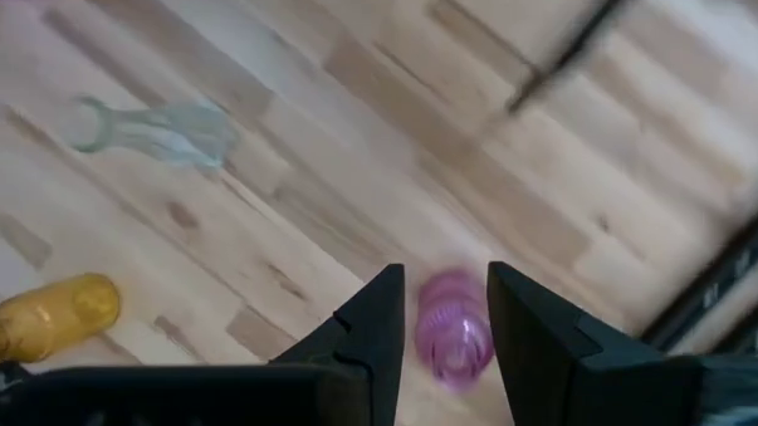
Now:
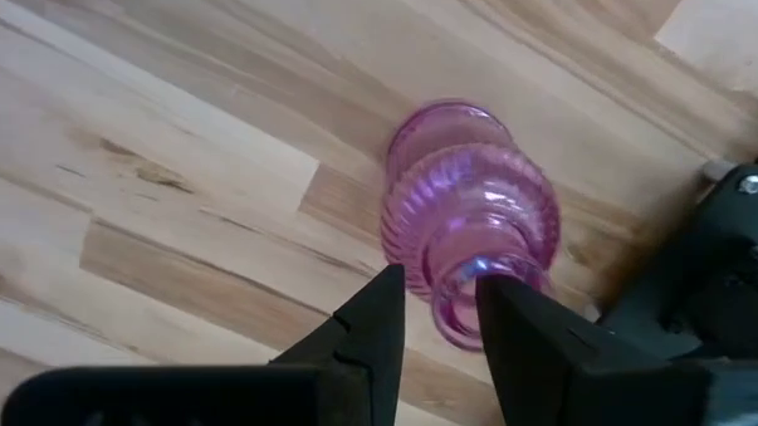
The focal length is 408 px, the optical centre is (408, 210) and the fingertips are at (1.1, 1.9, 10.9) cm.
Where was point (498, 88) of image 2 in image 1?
[477, 265]
